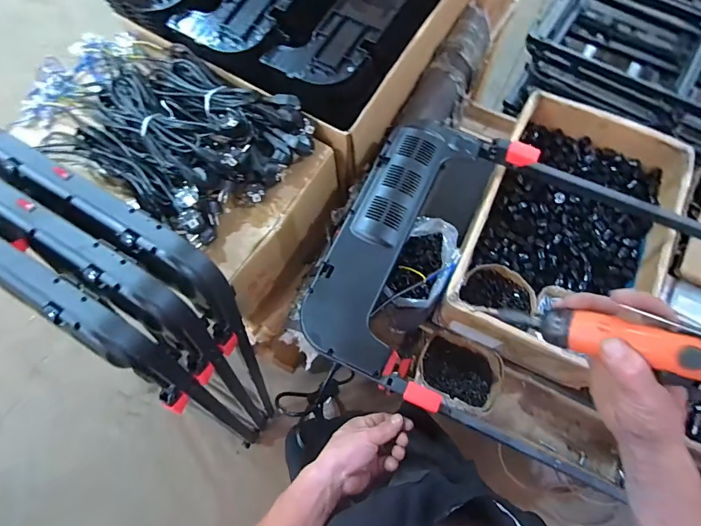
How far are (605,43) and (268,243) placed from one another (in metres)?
1.762

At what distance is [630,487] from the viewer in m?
0.415

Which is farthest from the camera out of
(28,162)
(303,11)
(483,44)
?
(483,44)

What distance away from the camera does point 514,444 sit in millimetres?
608

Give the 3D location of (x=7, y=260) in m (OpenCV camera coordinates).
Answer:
(-0.467, -0.004, 0.566)

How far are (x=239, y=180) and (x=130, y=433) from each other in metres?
1.262

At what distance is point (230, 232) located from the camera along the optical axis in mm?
714

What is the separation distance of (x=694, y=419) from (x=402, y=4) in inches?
37.08

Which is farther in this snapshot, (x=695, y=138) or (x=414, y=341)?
(x=695, y=138)

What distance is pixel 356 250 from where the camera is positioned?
716mm

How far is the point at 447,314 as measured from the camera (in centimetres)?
80.0

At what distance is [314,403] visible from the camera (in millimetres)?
701

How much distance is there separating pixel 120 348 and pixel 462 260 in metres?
0.558

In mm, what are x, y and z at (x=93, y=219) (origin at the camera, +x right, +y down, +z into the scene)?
(-371, -63, 599)

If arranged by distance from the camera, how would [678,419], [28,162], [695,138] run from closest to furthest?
[678,419], [28,162], [695,138]

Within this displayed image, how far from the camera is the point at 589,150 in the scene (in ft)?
2.957

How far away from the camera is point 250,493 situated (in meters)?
1.485

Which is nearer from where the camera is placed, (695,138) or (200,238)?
(200,238)

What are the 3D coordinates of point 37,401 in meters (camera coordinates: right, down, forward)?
(-1.147, 0.507, 1.522)

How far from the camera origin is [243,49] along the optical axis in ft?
2.513

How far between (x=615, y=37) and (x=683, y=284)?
1.366 m

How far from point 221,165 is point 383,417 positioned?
1.576 ft

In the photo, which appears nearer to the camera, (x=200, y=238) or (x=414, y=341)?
(x=200, y=238)
